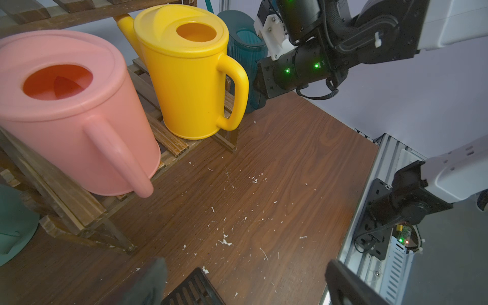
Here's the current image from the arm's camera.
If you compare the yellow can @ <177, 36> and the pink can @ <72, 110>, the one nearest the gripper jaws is the pink can.
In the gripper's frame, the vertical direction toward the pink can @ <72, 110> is up.
